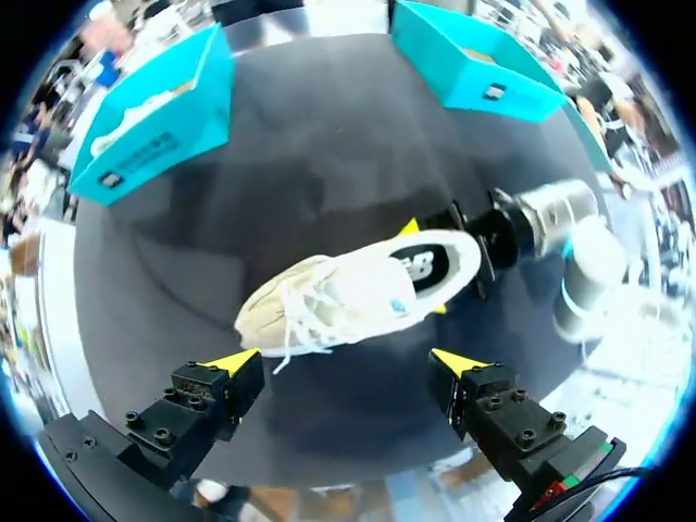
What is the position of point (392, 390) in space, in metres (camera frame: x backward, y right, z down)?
(-0.297, 0.067, 0.182)

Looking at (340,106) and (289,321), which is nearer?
(289,321)

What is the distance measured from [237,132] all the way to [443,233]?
0.37 meters

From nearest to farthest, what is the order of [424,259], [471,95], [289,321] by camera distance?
[289,321] < [424,259] < [471,95]

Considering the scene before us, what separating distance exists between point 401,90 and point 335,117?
0.523ft

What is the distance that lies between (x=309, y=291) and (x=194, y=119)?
1.021ft

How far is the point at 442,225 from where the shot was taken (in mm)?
274

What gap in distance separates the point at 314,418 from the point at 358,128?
462mm

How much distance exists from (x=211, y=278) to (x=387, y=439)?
1.221 ft

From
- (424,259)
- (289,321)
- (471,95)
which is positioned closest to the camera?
(289,321)

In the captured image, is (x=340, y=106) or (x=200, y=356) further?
(x=340, y=106)

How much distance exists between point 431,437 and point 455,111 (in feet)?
2.00

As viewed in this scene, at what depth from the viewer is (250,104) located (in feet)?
1.09

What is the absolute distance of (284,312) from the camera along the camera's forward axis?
8.83 inches

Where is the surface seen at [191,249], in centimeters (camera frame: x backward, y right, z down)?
(-30.3, -24.3, -2.6)

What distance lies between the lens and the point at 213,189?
1.028 ft

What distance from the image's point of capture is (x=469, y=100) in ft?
1.05

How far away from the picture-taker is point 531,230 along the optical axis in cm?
21.0

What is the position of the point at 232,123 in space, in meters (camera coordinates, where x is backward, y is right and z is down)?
(-0.326, -0.211, -0.263)

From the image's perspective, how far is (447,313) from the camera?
1.021ft

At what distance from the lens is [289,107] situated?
33.3 centimetres

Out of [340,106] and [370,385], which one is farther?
[340,106]

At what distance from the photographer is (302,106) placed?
0.33 meters
